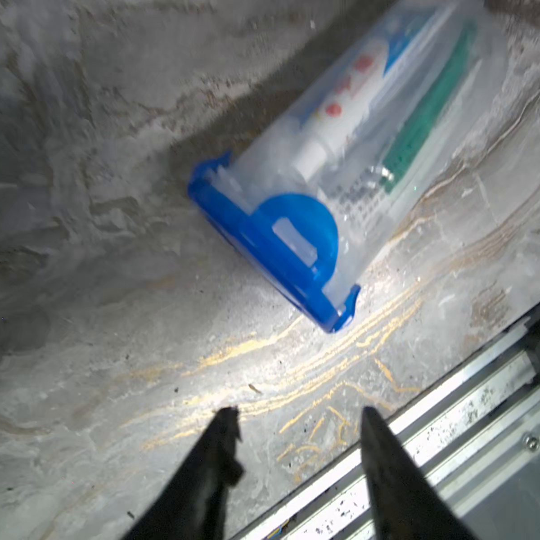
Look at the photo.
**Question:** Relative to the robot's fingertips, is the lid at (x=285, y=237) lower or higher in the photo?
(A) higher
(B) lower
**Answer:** A

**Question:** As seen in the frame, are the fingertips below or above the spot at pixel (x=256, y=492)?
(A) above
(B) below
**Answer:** A

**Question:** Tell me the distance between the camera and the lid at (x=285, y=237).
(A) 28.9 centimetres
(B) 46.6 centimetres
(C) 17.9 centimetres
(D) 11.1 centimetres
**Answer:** D

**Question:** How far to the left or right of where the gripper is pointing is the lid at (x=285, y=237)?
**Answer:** left 0.5 centimetres

